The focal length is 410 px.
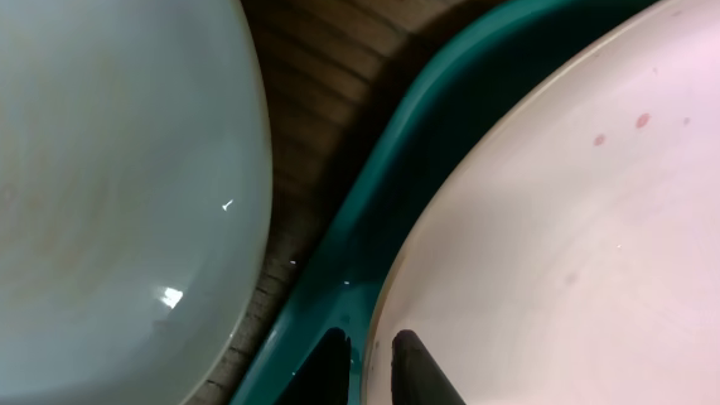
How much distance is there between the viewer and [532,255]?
110 millimetres

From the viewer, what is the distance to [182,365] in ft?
0.395

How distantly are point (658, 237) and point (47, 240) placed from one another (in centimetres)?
16.6

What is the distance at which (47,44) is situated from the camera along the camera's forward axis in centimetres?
9.6

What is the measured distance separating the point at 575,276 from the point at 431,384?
0.068 m

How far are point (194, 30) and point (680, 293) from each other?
149 millimetres

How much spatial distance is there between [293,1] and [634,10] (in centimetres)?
8.2

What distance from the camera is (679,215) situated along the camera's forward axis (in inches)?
4.25

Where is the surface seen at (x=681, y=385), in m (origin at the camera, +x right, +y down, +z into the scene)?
(0.102, 0.058, 0.126)

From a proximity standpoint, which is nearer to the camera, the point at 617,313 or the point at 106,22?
the point at 106,22

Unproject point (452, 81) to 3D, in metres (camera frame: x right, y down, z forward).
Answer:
(0.023, -0.030, 0.101)

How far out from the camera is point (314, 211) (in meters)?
0.110

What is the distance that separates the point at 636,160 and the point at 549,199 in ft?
0.079

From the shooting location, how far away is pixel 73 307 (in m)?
0.115

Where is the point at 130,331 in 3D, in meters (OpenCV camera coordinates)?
(-0.065, 0.037, 0.118)

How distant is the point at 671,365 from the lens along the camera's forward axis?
12.3 cm

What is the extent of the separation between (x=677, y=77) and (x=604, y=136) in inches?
0.82

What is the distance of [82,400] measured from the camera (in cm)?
12.3

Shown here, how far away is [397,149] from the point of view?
0.343 ft

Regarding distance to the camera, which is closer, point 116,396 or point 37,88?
point 37,88

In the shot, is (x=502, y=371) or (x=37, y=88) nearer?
(x=37, y=88)
